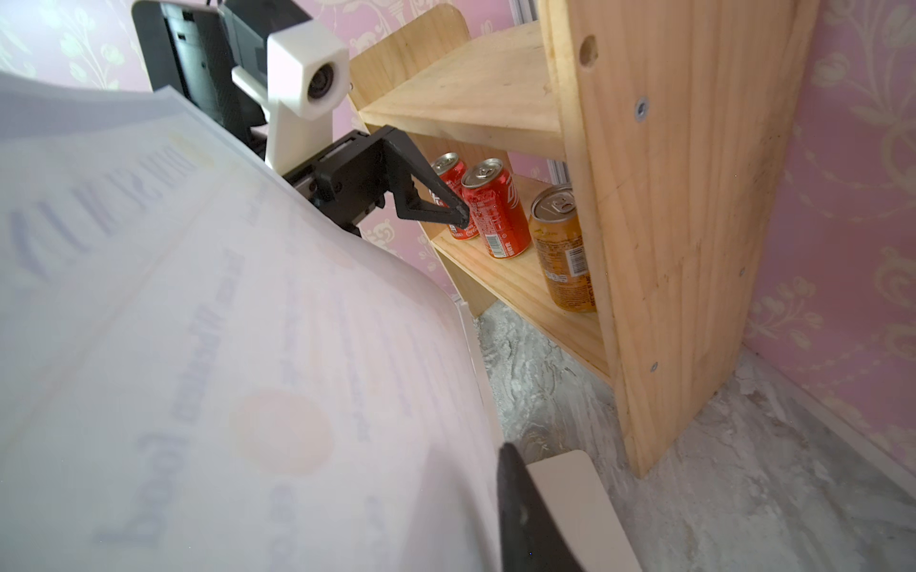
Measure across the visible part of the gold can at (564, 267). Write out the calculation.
Actual span ≈ 11.8 cm
Endpoints: (546, 189), (574, 311)
Apparent span = √((574 - 546)² + (311 - 189)²) = 125 px
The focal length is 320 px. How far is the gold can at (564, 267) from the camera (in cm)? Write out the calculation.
Depth = focal length × actual span / apparent span = 320 × 11.8 / 125 = 30.2 cm
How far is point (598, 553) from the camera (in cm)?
37.6
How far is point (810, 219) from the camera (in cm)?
30.7
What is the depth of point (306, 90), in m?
0.16
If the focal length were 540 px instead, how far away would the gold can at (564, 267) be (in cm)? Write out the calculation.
Depth = focal length × actual span / apparent span = 540 × 11.8 / 125 = 51.0 cm
